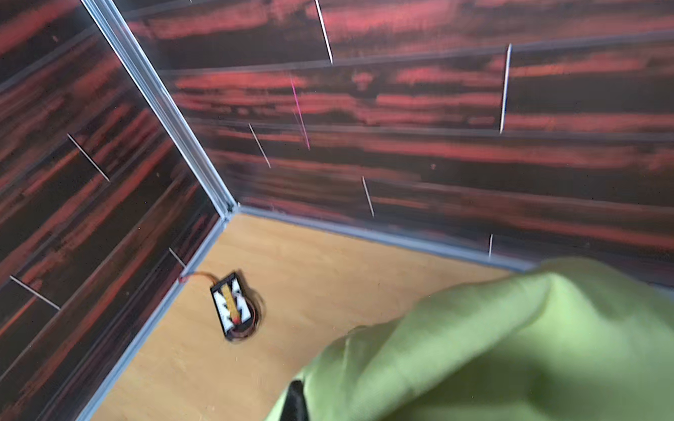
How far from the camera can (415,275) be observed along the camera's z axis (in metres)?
0.67

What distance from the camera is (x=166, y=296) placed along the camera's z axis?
84.0 centimetres

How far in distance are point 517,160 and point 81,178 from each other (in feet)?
2.52

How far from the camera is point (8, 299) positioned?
0.55 meters

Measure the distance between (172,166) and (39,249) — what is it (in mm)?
320

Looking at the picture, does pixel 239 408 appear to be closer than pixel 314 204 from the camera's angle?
Yes

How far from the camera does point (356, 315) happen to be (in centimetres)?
64.5

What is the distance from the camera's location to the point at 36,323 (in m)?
0.59

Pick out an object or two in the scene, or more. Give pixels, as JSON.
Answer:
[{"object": "green fabric", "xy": [549, 377]}]

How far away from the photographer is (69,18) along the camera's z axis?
0.57m

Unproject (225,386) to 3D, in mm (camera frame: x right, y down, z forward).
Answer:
(-209, 305, 613)

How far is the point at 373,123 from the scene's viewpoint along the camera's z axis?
0.55 meters

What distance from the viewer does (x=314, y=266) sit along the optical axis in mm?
737

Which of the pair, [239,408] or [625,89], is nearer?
[625,89]

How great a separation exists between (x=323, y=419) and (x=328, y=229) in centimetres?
72.7

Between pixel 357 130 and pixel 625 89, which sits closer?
pixel 625 89

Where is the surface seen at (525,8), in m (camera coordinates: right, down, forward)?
(0.192, -0.196, 0.362)

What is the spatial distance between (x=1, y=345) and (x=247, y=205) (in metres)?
0.57
